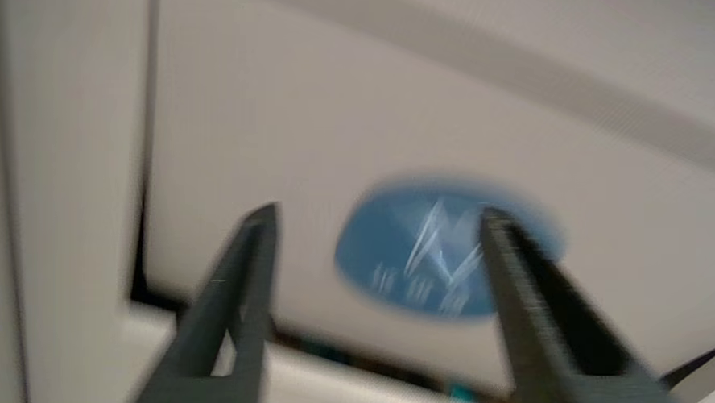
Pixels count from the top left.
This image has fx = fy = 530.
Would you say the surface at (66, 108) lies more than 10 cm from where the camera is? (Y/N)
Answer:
Y
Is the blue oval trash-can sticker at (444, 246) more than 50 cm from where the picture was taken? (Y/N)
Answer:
N
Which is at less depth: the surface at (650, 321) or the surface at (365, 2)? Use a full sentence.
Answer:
Looking at the surface at (650, 321) and the surface at (365, 2), what sits nearer the lens is the surface at (365, 2).
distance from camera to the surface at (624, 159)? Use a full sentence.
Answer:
In camera coordinates, the surface at (624, 159) has a depth of 19.7 cm.
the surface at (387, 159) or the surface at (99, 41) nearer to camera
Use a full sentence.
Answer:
For the surface at (387, 159) versus the surface at (99, 41), closer to the camera is the surface at (99, 41).
